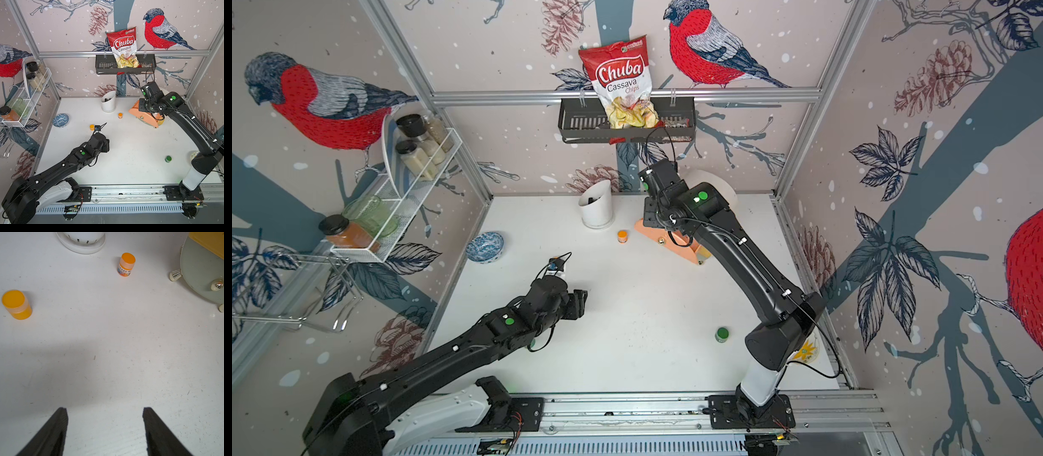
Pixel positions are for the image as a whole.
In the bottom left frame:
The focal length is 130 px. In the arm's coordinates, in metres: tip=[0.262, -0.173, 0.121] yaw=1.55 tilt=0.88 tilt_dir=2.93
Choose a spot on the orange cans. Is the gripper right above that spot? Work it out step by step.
Orange cans: at (16, 304)
Going straight down, the gripper lands at: (89, 403)
Error right in the picture ≈ -0.120 m
Error up in the picture ≈ 0.131 m
Picture right, in the arm's axes = (cos(yaw), sin(yaw)) = (cos(1.55), sin(1.55)) = (0.021, 1.000)
Picture up, in the arm's axes = (-sin(yaw), cos(yaw)) = (-1.000, 0.021)
Move = error right * picture right + error up * picture up = -0.120 * (0.021, 1.000) + 0.131 * (-1.000, 0.021) = (-0.134, -0.117) m
Target = tip + move = (0.262, -0.173) + (-0.134, -0.117) = (0.128, -0.290) m
Length of the move = sqrt((-0.134)^2 + (-0.117)^2) = 0.178 m
Lined up (within 0.02 m)? 0.178 >= 0.02, so no
